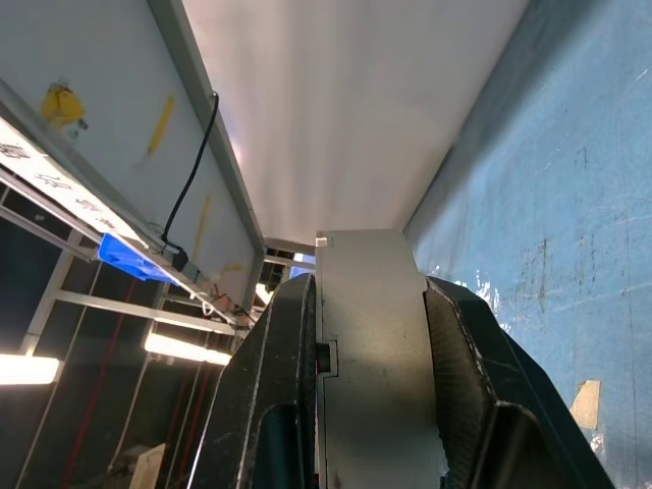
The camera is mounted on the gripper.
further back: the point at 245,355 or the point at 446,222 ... The point at 446,222
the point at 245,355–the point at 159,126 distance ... 53 cm
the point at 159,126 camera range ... 53 cm
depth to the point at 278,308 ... 8 cm
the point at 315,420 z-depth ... 7 cm
